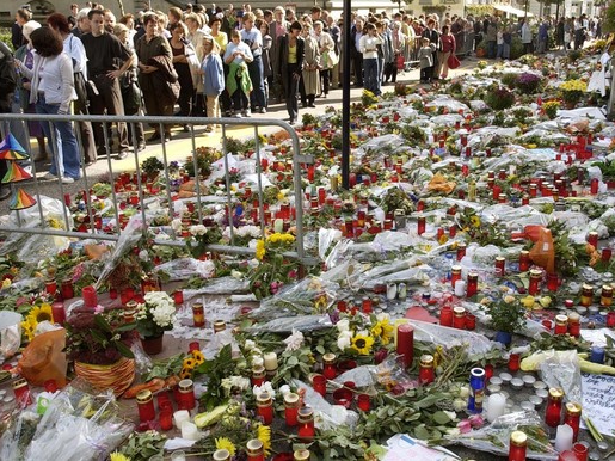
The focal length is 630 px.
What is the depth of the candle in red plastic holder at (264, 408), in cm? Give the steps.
Edges: (264, 392), (264, 424)
True size ≈ 15.9 cm
Size in pixels = 424 - 392 = 32 px
Depth = focal length * true size / size in pixels = 630 * 15.9 / 32 = 313.0 cm
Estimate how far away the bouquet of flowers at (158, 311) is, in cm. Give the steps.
Edges: (155, 291), (155, 337)
True size ≈ 27.1 cm
Size in pixels = 337 - 291 = 46 px
Depth = focal length * true size / size in pixels = 630 * 27.1 / 46 = 371.2 cm
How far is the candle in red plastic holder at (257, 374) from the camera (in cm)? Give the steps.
Edges: (258, 365), (258, 386)
True size ≈ 11.2 cm
Size in pixels = 386 - 365 = 21 px
Depth = focal length * true size / size in pixels = 630 * 11.2 / 21 = 336.0 cm
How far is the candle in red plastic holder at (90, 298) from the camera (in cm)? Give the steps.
Edges: (88, 285), (91, 308)
True size ≈ 15.2 cm
Size in pixels = sqrt((91 - 88)^2 + (308 - 285)^2) = 23 px
Depth = focal length * true size / size in pixels = 630 * 15.2 / 23 = 416.3 cm
